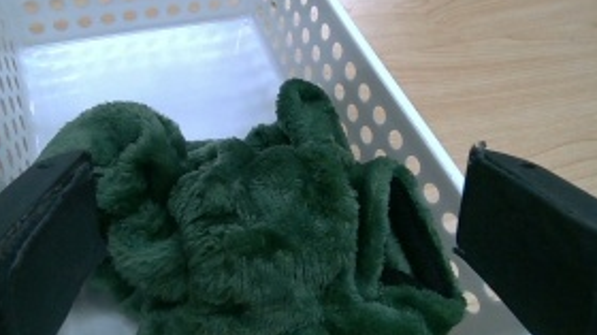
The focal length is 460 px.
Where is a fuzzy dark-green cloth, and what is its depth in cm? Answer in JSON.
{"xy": [276, 248], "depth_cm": 14.0}
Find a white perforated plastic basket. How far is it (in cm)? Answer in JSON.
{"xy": [188, 43], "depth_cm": 30.2}
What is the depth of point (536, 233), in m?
0.077
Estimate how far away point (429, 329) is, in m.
0.155
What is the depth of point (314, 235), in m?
0.145
